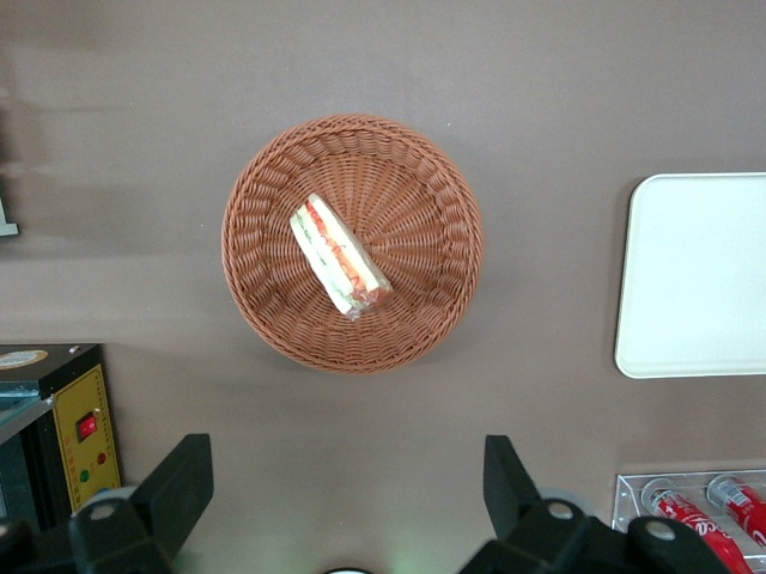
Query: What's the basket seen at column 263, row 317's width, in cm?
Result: 29.1
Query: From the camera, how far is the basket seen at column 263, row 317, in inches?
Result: 21.5
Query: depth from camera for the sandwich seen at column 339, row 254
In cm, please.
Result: 48.2
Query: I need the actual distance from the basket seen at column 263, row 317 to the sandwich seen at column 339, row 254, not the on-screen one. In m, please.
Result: 0.135
